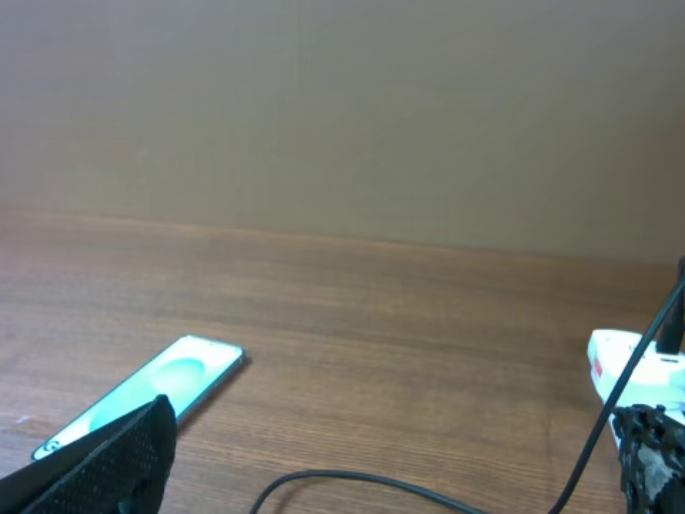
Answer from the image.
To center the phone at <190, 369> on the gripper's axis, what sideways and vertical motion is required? Left 173mm and down 170mm.
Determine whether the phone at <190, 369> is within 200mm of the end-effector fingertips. No.
